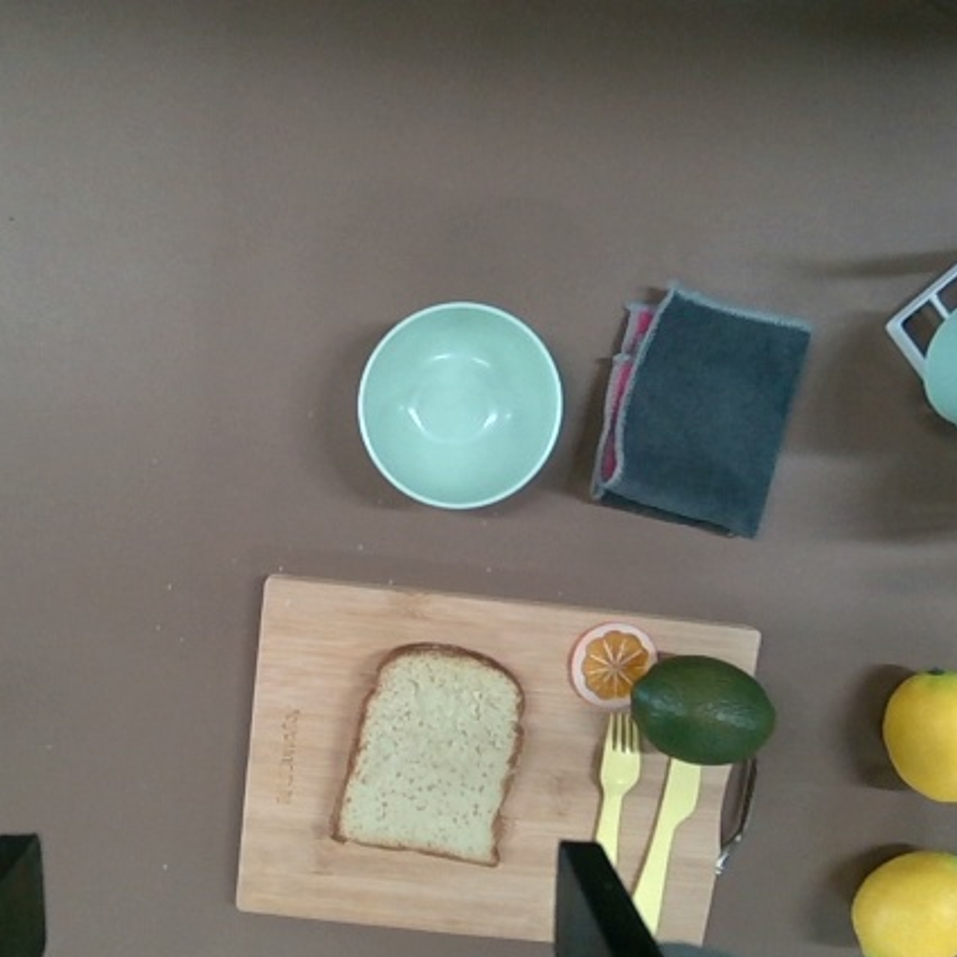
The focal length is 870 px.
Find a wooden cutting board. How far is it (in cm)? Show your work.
Pixel: (327, 631)
Edge pixels: (478, 933), (513, 601)
Size in the image = √((513 - 478)² + (933 - 601)²) = 334 px
Actual size ≈ 23.8 cm
Distance = focal length · actual size / size in the image = 870 · 23.8 / 334 = 62.0 cm
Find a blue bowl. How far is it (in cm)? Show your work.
Pixel: (462, 381)
Edge pixels: (460, 302), (460, 507)
Size in the image = 507 - 302 = 205 px
Actual size ≈ 12.2 cm
Distance = focal length · actual size / size in the image = 870 · 12.2 / 205 = 51.8 cm
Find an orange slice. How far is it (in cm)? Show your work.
Pixel: (613, 654)
Edge pixels: (586, 697), (632, 627)
Size in the image = √((632 - 586)² + (697 - 627)²) = 84 px
Actual size ≈ 5.5 cm
Distance = focal length · actual size / size in the image = 870 · 5.5 / 84 = 57.0 cm
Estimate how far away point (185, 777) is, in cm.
60.4
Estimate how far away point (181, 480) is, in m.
0.572
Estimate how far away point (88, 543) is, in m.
0.579
